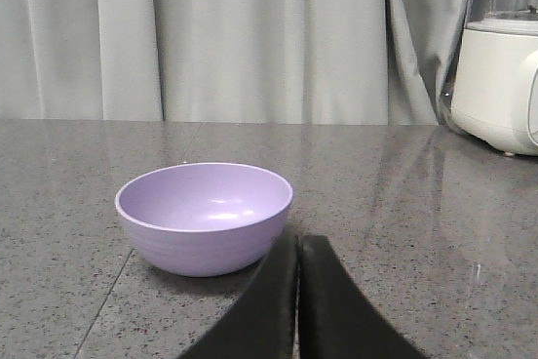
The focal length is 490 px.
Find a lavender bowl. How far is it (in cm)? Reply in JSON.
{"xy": [202, 219], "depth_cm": 42.8}
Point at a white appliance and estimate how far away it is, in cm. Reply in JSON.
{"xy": [531, 92], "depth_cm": 61.9}
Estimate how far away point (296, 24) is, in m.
0.797
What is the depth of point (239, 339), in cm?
7.4
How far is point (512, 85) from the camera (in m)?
0.640
